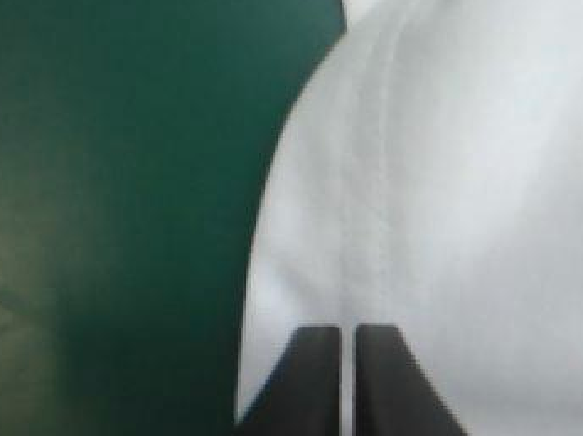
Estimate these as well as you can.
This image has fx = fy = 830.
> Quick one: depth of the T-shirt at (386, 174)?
Approximately 130 millimetres
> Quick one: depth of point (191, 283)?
Approximately 137 millimetres
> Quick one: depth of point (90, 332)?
Approximately 139 millimetres
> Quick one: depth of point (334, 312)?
Approximately 131 millimetres
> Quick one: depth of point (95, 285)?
Approximately 138 millimetres
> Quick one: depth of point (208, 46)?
Approximately 131 millimetres
